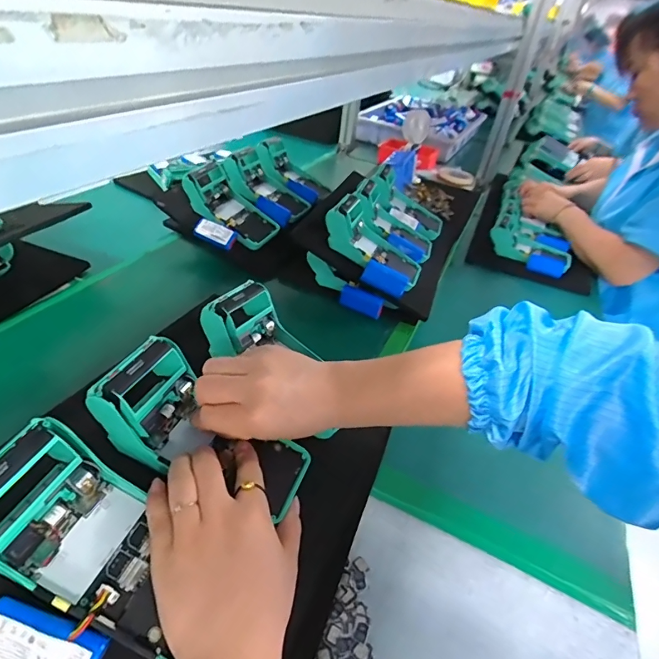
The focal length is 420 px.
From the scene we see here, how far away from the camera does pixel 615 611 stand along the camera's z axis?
0.372m

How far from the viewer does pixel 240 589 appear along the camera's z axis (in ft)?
0.820

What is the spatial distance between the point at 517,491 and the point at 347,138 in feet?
4.019

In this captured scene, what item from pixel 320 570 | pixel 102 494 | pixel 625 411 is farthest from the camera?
pixel 320 570

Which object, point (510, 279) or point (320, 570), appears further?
point (510, 279)

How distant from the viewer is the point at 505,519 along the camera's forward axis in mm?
438

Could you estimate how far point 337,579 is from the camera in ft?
1.197

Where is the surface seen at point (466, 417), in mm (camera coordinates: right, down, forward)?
(109, 70, 334)

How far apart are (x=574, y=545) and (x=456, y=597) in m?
0.146

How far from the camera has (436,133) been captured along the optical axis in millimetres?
1410

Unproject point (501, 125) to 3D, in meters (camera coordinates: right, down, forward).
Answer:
(0.512, -0.607, 1.253)

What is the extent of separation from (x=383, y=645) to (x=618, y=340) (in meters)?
0.290

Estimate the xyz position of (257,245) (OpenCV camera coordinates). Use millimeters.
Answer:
(-124, -145, 726)

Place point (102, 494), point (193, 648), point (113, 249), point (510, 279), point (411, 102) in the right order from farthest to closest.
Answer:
point (411, 102), point (510, 279), point (113, 249), point (102, 494), point (193, 648)

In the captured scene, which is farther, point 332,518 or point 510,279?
point 510,279

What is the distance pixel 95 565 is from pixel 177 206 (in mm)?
607

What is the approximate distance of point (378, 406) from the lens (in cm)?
33.9

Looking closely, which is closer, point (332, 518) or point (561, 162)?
point (332, 518)

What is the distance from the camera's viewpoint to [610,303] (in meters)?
0.879

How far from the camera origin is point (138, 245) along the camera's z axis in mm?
776

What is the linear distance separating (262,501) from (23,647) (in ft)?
0.480

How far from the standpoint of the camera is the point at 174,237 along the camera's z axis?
794 mm

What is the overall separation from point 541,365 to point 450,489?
21.5 cm
